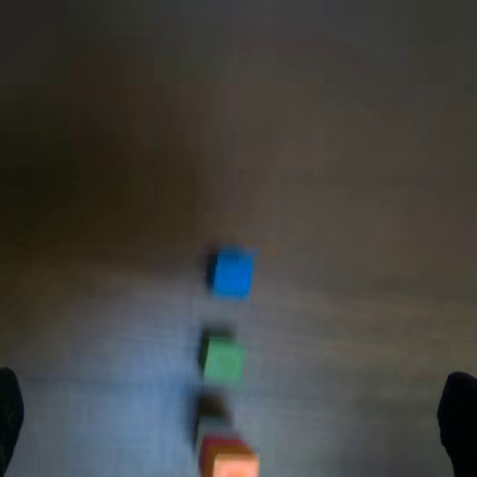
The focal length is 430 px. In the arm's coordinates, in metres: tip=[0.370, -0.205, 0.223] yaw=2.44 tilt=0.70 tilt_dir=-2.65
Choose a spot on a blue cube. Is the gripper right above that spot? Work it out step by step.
Blue cube: at (232, 273)
Where the gripper would land: (155, 339)
Error right in the image ≈ 0.050 m
Error up in the image ≈ 0.049 m
Image right, in the arm's axes = (cos(yaw), sin(yaw)) = (cos(2.44), sin(2.44)) = (-0.764, 0.645)
Image up, in the arm's axes = (-sin(yaw), cos(yaw)) = (-0.645, -0.764)
Move = error right × image right + error up × image up = 0.050 × (-0.764, 0.645) + 0.049 × (-0.645, -0.764) = (-0.070, -0.005) m
New position = tip + move = (0.370, -0.205) + (-0.070, -0.005) = (0.300, -0.210) m
Length of the move = √((-0.070)² + (-0.005)²) = 0.070 m
Lined up (within 0.02 m)? 0.070 ≥ 0.02, so no
